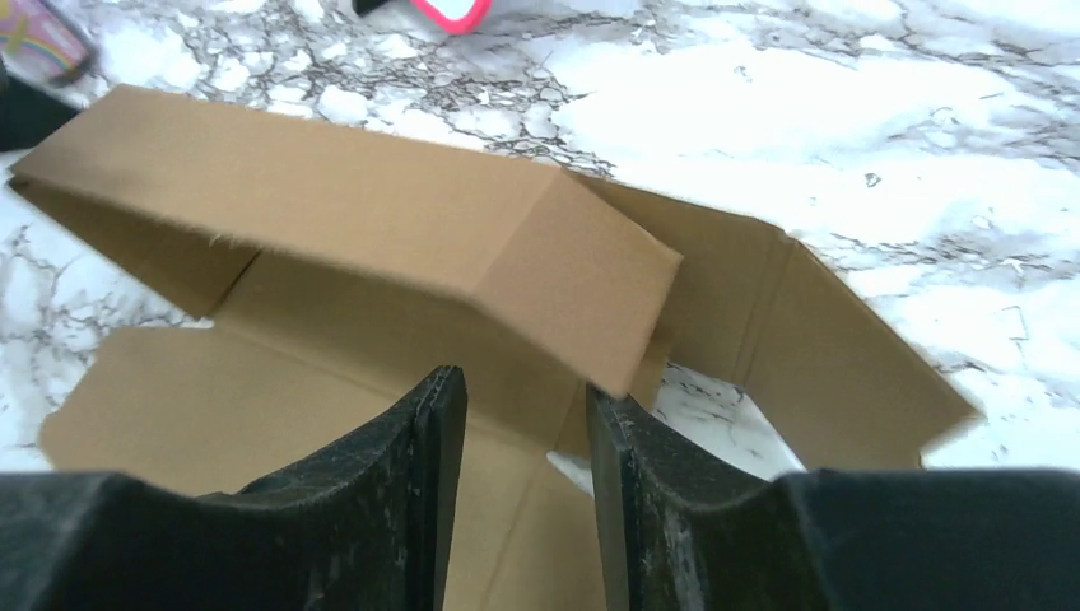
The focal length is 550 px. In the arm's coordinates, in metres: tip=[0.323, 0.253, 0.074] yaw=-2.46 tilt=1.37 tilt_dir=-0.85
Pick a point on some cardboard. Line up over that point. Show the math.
Cardboard: pixel (380, 255)
Going straight down, the gripper lands at: (523, 379)
Error right in the image ≈ -0.024 m
Error up in the image ≈ 0.016 m
Image right, in the arm's axes = (cos(yaw), sin(yaw)) = (cos(-2.46), sin(-2.46)) = (-0.777, -0.630)
Image up, in the arm's axes = (-sin(yaw), cos(yaw)) = (0.630, -0.777)
Move = error right × image right + error up × image up = -0.024 × (-0.777, -0.630) + 0.016 × (0.630, -0.777) = (0.029, 0.003) m
Target = tip + move = (0.323, 0.253) + (0.029, 0.003) = (0.352, 0.256) m
Length of the move = √(0.029² + 0.003²) = 0.029 m
Lined up already (within 0.02 m)? 0.029 ≥ 0.02, so no
